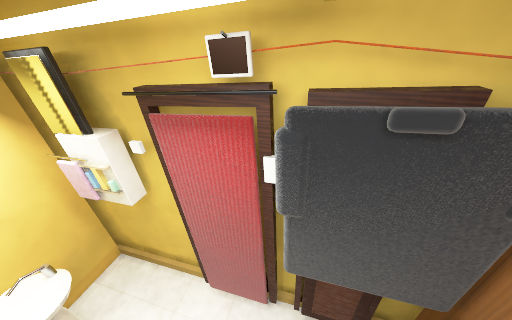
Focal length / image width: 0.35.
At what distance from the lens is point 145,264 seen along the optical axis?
2720mm

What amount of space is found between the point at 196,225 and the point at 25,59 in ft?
5.511

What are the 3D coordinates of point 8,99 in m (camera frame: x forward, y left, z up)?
(1.709, 2.219, 0.542)

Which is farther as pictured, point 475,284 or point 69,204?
point 69,204

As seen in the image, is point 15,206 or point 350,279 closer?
point 350,279

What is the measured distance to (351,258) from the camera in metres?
1.234

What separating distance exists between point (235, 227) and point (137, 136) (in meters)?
1.162

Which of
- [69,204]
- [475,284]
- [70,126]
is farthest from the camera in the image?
[69,204]

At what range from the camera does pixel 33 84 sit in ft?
4.467

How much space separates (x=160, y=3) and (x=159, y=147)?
99.1cm

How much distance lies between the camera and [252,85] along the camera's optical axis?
1.019 metres

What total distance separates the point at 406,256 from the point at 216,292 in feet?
6.973

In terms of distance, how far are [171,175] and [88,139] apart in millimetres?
682

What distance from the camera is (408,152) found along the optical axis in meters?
0.812

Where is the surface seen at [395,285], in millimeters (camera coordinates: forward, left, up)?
(1242, -909, -818)

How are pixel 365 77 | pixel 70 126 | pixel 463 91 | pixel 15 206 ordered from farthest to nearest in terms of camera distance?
pixel 15 206 > pixel 70 126 > pixel 365 77 > pixel 463 91

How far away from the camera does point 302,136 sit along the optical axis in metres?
0.903

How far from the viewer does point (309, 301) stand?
6.160 ft

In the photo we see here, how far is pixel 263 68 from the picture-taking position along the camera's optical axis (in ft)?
3.582

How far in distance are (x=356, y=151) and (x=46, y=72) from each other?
196.9cm

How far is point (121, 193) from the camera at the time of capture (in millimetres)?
1680

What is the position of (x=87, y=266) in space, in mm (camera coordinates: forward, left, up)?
(2461, 2175, -1375)
